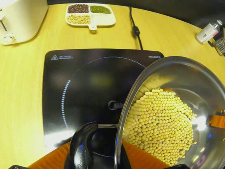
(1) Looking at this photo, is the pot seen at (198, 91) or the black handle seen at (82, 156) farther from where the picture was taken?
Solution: The pot
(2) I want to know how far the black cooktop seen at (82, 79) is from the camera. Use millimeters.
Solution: 209 mm
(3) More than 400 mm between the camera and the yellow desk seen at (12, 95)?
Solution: No
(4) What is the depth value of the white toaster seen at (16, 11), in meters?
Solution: 0.150 m
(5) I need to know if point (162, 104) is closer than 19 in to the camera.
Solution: Yes
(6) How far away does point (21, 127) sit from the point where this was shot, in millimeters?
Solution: 180 mm
